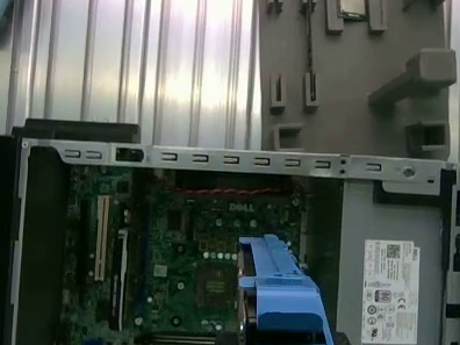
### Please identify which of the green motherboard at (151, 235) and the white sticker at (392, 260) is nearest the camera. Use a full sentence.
Of the green motherboard at (151, 235) and the white sticker at (392, 260), the one in front from the camera's view is the white sticker.

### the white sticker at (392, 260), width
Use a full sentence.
The width across the white sticker at (392, 260) works out to 42 mm.

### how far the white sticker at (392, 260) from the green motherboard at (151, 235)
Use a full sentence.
The segment joining the white sticker at (392, 260) and the green motherboard at (151, 235) has a length of 248 mm.

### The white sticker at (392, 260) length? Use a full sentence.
Measured along its longest side, the white sticker at (392, 260) is about 78 mm.

